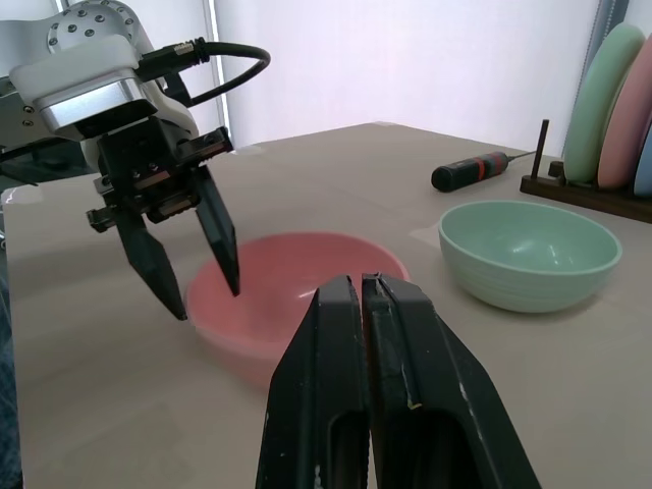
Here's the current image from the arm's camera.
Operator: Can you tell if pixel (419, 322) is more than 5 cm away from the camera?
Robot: Yep
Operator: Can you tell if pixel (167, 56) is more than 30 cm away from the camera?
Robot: Nope
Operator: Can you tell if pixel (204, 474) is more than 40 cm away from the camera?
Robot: Nope
